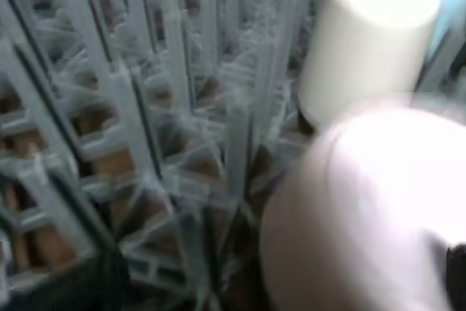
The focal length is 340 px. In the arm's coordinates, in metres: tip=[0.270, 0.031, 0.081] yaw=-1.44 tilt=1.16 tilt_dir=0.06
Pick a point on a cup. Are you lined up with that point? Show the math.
Cup: at (374, 44)
Where the gripper would land if it went straight down: below the image
Offset right in the image ≈ 0.045 m
Offset up in the image ≈ 0.111 m
Image right, in the arm's axes = (cos(yaw), sin(yaw)) = (cos(-1.44), sin(-1.44)) = (0.130, -0.991)
Image up, in the arm's axes = (-sin(yaw), cos(yaw)) = (0.991, 0.130)
Move = offset right * image right + offset up * image up = 0.045 * (0.130, -0.991) + 0.111 * (0.991, 0.130) = (0.116, -0.030) m
New position = tip + move = (0.270, 0.031) + (0.116, -0.030) = (0.386, 0.001) m
Length of the move = sqrt(0.116^2 + (-0.030)^2) = 0.120 m
Lined up (within 0.02 m)? 0.120 >= 0.02, so no
